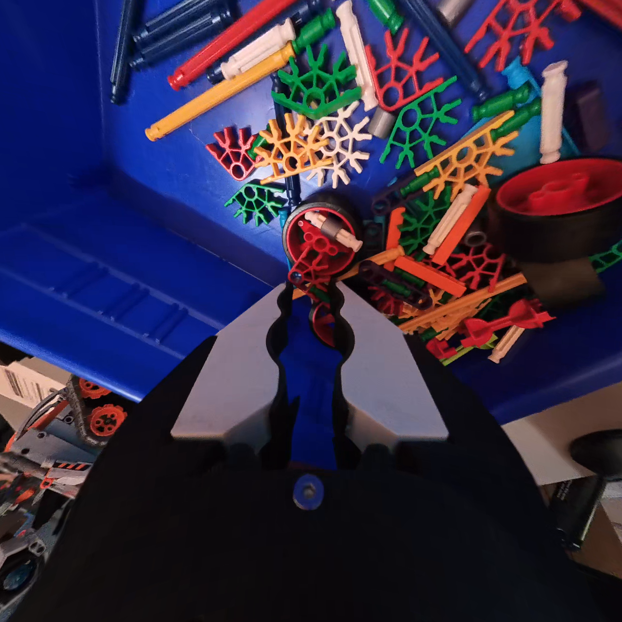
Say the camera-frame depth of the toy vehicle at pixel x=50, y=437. 10.7 in
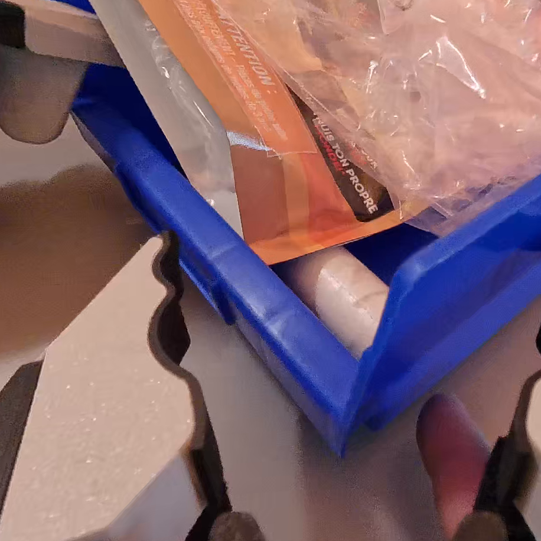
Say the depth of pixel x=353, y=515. 6.2 in
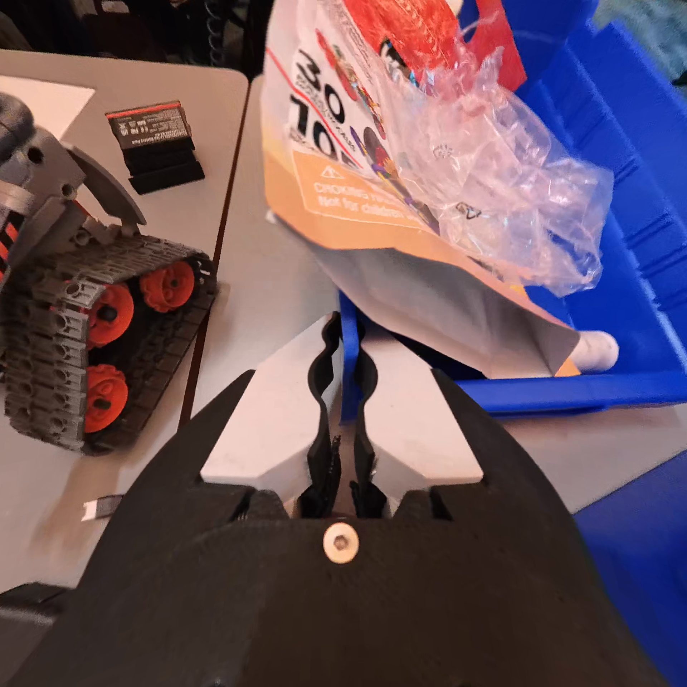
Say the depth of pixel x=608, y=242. 7.9 in
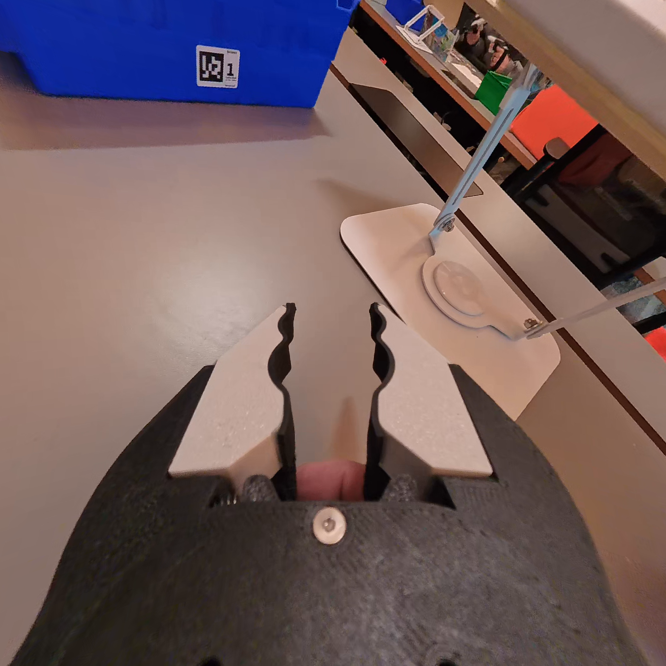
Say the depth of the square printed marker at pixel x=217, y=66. 9.9 in
